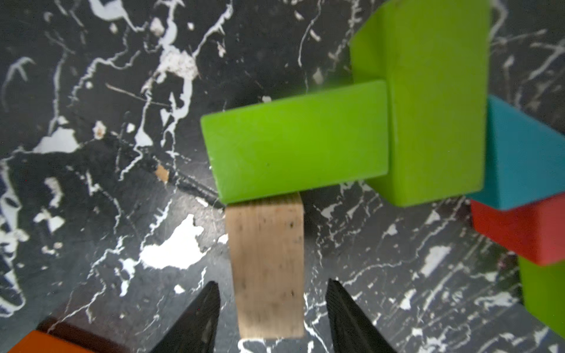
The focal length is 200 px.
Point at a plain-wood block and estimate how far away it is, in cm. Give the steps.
Position in the image: (265, 222)
Opposite edges: (231, 268), (303, 264)
Size in the image = sqrt((303 - 231)**2 + (268 - 264)**2) = 72 px
Physical size ~ 2.8 cm
Depth = focal length * physical size / size in the image = 200 * 2.8 / 72 = 7.8 cm
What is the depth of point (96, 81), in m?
0.09
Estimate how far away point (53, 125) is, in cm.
9.2
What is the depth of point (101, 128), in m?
0.09
